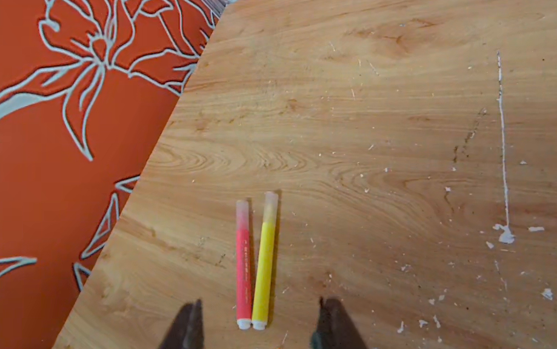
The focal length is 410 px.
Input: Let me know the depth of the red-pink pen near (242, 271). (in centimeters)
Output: 47.2 centimeters
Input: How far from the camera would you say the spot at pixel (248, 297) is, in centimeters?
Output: 45.4 centimeters
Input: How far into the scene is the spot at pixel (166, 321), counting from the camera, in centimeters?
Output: 52.5 centimeters
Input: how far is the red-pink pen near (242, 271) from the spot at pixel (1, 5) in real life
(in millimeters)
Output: 512 millimeters
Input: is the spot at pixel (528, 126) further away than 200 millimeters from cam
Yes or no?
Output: Yes
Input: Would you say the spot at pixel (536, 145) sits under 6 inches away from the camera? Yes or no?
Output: No
